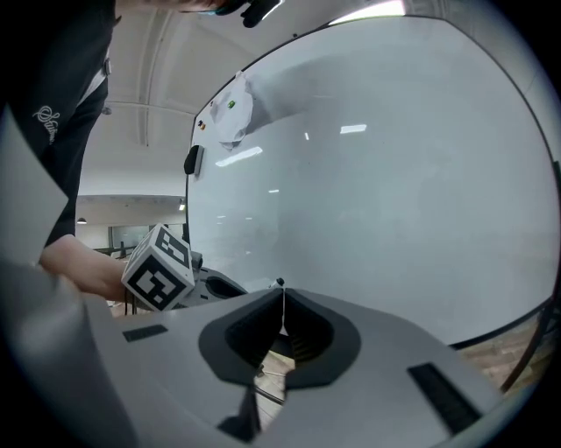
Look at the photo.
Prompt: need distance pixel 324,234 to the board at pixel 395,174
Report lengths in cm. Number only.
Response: 14.4

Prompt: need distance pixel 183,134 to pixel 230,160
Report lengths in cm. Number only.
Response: 330.3

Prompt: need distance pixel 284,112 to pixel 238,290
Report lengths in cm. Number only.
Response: 38.3

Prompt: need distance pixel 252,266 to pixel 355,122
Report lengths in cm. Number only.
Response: 35.3

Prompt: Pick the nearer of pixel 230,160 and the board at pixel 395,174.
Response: board at pixel 395,174

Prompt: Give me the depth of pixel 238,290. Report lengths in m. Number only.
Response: 0.216

